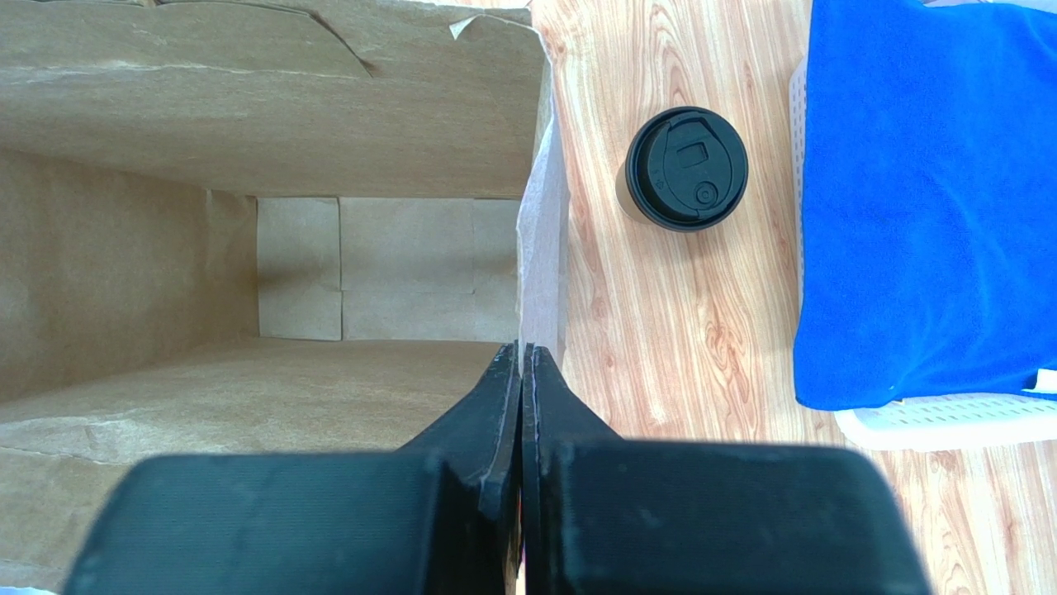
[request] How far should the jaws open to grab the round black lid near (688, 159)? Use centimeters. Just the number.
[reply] 8.4
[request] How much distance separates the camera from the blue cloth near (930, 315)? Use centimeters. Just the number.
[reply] 37.2
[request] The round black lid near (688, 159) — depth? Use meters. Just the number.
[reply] 0.372
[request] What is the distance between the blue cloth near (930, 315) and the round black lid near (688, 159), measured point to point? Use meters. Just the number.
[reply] 0.203
